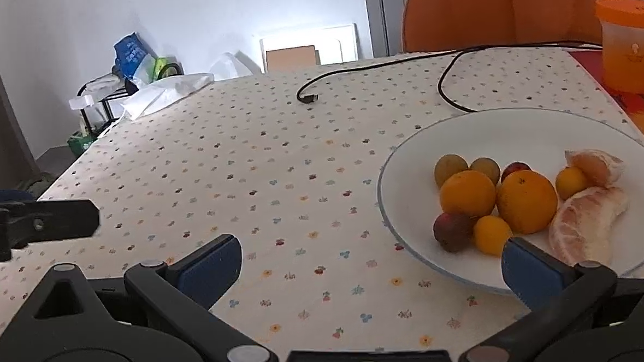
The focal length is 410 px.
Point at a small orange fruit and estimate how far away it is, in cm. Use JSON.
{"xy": [468, 193], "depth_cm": 25.9}
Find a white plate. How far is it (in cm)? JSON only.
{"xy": [535, 136], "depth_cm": 32.9}
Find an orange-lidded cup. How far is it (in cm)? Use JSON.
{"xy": [635, 25], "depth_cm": 38.9}
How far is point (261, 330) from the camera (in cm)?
22.2
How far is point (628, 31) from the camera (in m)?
0.400
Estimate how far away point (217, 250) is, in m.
0.114
